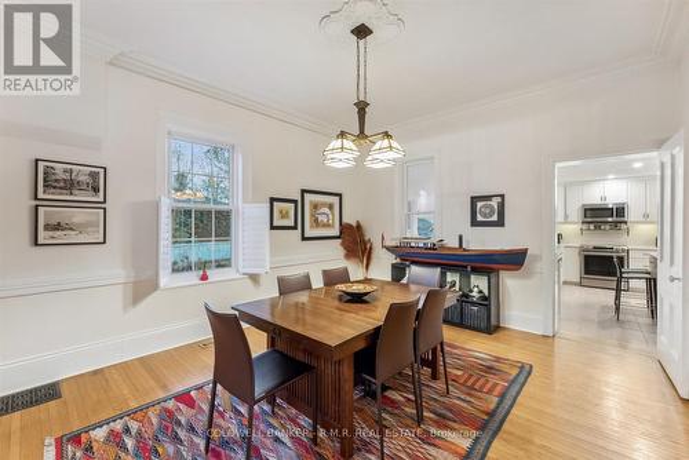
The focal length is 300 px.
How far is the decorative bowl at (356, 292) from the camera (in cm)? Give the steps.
Opposite edges: (335, 288), (377, 288)
Physical span ≈ 34.9 cm
Apparent span = 377 − 335 = 42 px
Distance = focal length × physical span ÷ apparent span = 300 × 34.9 ÷ 42 = 249.3 cm
